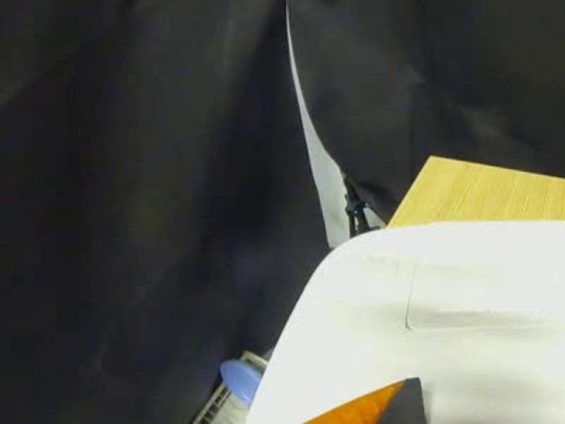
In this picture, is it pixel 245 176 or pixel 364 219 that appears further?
pixel 364 219

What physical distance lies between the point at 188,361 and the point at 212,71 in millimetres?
617

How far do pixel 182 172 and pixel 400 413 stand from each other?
658 millimetres

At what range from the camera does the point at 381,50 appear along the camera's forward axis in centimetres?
74.1

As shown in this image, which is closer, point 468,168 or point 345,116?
point 468,168

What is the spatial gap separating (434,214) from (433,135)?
30.0cm

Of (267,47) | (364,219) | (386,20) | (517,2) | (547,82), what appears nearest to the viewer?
(517,2)

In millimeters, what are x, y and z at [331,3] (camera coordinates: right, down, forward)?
(47, -403, 719)

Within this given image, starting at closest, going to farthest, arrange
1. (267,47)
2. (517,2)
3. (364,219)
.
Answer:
(517,2)
(267,47)
(364,219)

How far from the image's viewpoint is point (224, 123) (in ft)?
2.557

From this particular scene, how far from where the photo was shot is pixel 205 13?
2.146ft

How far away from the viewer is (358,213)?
111.0cm

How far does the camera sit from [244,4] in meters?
0.698

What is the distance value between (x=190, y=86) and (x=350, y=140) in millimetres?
386

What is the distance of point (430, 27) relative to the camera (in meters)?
0.635

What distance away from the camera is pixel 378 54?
75.0 centimetres

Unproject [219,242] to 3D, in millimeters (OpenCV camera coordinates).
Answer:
(-128, 65, 878)

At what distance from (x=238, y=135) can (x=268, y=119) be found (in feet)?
0.257

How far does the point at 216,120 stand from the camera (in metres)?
0.761

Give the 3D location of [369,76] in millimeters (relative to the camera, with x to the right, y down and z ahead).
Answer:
(145, -280, 792)

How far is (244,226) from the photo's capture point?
0.921 m

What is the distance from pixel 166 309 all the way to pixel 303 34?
23.76 inches

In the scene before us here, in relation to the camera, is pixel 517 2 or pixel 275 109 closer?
pixel 517 2
